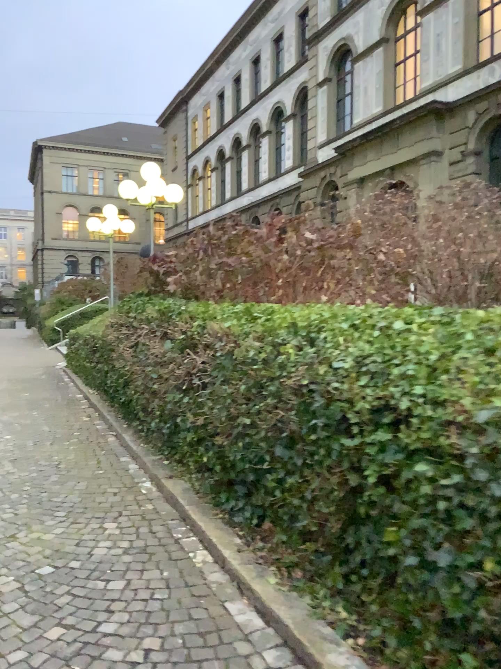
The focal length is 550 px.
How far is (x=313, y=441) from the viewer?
2711 millimetres

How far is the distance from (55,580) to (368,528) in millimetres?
1700

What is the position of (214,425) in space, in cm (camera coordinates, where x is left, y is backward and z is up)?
(24, -373, -67)

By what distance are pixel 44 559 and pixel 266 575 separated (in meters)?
1.33

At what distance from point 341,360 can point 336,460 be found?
47 centimetres

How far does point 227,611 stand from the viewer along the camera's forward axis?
8.60ft

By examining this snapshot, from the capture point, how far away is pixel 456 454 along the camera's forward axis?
1.92 meters

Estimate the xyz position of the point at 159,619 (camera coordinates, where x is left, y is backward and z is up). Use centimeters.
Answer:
(42, -256, -135)

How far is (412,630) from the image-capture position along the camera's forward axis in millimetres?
2139

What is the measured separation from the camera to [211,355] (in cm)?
406

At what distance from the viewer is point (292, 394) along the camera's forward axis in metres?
2.95

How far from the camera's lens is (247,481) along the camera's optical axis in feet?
11.4

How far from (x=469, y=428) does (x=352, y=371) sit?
724 millimetres

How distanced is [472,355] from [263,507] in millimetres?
1736

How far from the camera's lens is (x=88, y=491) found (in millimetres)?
4332

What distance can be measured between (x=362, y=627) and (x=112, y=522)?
6.47 ft

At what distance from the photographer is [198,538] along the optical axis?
3.41 m

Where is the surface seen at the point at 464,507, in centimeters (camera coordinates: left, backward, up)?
(-72, -184, -60)
